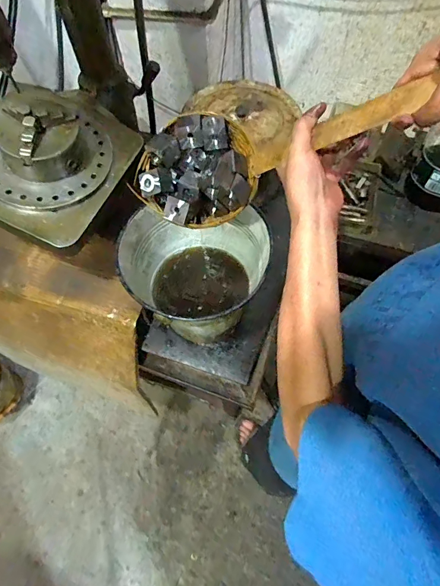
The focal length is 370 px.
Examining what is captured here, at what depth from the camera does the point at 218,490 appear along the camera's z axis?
1251mm

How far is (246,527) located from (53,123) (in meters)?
1.240

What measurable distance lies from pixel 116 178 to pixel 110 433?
3.410 feet

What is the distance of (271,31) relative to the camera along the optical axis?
122.6cm

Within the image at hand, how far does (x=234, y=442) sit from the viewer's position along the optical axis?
1.313m

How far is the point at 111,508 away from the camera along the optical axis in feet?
4.173

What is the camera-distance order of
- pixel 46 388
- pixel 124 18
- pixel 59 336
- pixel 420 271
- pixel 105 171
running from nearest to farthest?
pixel 420 271 → pixel 105 171 → pixel 59 336 → pixel 124 18 → pixel 46 388

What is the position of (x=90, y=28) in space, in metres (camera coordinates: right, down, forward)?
(-0.221, -0.454, 0.584)

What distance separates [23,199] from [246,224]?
367 mm

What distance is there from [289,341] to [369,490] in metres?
0.158

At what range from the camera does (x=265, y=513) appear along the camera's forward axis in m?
1.224

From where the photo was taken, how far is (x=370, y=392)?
294 mm

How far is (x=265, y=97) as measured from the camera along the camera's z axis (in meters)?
0.796

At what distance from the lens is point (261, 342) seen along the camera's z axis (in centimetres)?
76.8

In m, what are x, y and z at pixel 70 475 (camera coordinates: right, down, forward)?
(-0.519, 0.622, 1.302)

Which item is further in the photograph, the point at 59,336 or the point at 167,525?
the point at 167,525

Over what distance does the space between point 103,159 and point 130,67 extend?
0.826 metres

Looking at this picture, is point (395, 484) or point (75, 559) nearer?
point (395, 484)

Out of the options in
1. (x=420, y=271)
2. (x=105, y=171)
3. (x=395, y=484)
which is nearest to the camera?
(x=395, y=484)

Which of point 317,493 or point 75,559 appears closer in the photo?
point 317,493

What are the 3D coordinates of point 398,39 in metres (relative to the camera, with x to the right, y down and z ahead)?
(0.575, -0.824, 1.151)

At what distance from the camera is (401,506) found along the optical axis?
20.7 cm

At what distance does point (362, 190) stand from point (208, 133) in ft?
2.862
